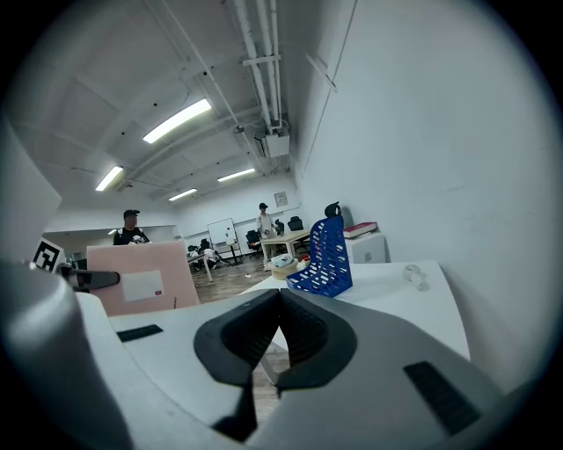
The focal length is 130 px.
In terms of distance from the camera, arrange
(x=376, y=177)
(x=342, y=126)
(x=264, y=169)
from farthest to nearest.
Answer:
(x=264, y=169) > (x=342, y=126) > (x=376, y=177)

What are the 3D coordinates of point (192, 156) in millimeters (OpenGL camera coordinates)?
(-2548, 1939, -3262)

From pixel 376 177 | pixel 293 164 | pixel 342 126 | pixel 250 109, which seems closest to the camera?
pixel 376 177

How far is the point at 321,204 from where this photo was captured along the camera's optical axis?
2.425 meters

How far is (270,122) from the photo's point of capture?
2.087 meters

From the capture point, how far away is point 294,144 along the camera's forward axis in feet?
10.825

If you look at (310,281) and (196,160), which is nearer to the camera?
(310,281)

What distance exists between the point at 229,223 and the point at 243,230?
67.6cm

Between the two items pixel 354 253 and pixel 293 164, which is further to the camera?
pixel 293 164

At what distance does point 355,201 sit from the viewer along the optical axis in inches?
46.85

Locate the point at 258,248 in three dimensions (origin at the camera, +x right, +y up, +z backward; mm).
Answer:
(-831, -1003, -5162)

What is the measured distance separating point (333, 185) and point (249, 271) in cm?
302.4

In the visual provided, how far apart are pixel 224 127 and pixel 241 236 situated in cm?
415.6

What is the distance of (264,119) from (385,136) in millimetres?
2299

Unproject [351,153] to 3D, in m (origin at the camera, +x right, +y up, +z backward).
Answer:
(0.638, 0.616, -1.015)

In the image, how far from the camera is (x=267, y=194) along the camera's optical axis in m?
5.456

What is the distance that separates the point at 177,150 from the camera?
2.595 m

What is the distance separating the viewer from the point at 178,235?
18.169ft

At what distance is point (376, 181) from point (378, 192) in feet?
0.259

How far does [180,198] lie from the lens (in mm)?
5323

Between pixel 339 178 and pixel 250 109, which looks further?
pixel 250 109

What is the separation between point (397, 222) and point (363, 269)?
0.407 metres

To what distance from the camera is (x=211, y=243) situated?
557.2 cm
